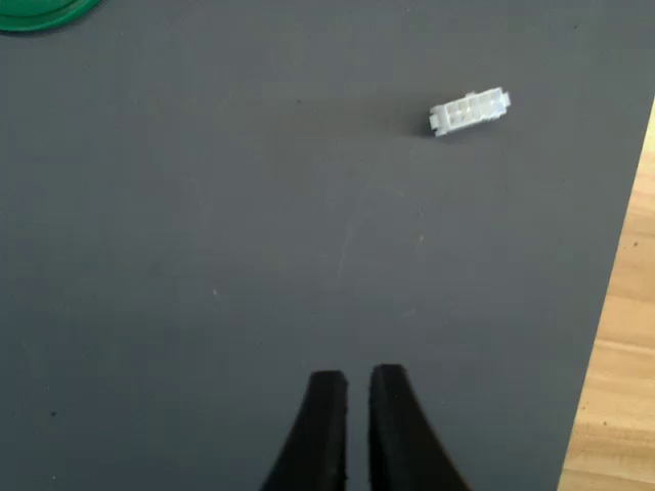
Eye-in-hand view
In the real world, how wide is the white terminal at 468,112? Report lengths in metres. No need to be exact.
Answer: 0.01 metres
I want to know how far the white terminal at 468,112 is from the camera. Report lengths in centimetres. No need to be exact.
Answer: 24 centimetres
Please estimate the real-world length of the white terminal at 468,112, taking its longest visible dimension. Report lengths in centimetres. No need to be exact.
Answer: 3 centimetres
